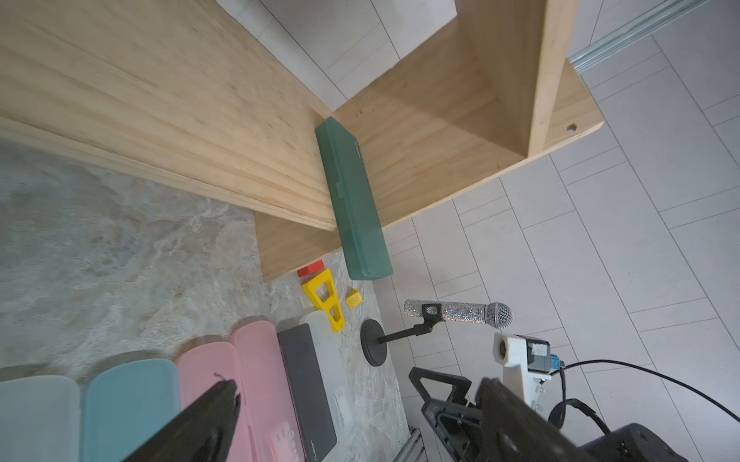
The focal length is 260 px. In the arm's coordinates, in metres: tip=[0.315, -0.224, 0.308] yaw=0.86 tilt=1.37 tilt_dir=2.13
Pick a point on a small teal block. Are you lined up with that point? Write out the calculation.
Small teal block: pixel (132, 397)
Going straight down, the gripper lands at: (75, 449)
Offset right in the picture: about 0.021 m
Offset up in the picture: about 0.040 m
Picture right, in the arm's axes = (cos(yaw), sin(yaw)) = (cos(0.86), sin(0.86)) = (0.652, 0.758)
Picture up, in the arm's axes = (-sin(yaw), cos(yaw)) = (-0.758, 0.652)
Move = offset right * picture right + offset up * picture up = 0.021 * (0.652, 0.758) + 0.040 * (-0.758, 0.652) = (-0.017, 0.042) m
Goal = tip + move = (0.315, -0.224) + (-0.017, 0.042) = (0.298, -0.182) m
Distance to move = sqrt((-0.017)^2 + 0.042^2) = 0.045 m
Lined up (within 0.02 m)? 0.045 >= 0.02, so no
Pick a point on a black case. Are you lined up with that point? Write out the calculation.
Black case: pixel (296, 342)
Going straight down, the gripper lands at: (75, 449)
Offset right in the picture: about 0.206 m
Offset up in the picture: about 0.151 m
Picture right, in the arm's axes = (cos(yaw), sin(yaw)) = (cos(0.86), sin(0.86)) = (0.652, 0.758)
Picture up, in the arm's axes = (-sin(yaw), cos(yaw)) = (-0.758, 0.652)
Move = offset right * picture right + offset up * picture up = 0.206 * (0.652, 0.758) + 0.151 * (-0.758, 0.652) = (0.020, 0.255) m
Goal = tip + move = (0.315, -0.224) + (0.020, 0.255) = (0.335, 0.031) m
Distance to move = sqrt(0.020^2 + 0.255^2) = 0.256 m
Lined up (within 0.02 m)? 0.256 >= 0.02, so no
